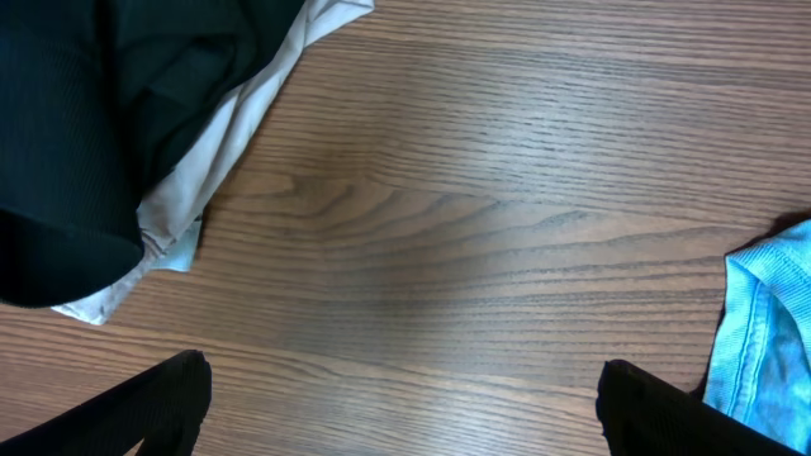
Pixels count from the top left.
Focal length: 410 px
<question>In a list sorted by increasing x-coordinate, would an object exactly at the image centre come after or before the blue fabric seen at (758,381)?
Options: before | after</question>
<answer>before</answer>
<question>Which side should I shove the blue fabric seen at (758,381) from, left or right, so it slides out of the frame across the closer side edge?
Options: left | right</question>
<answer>left</answer>
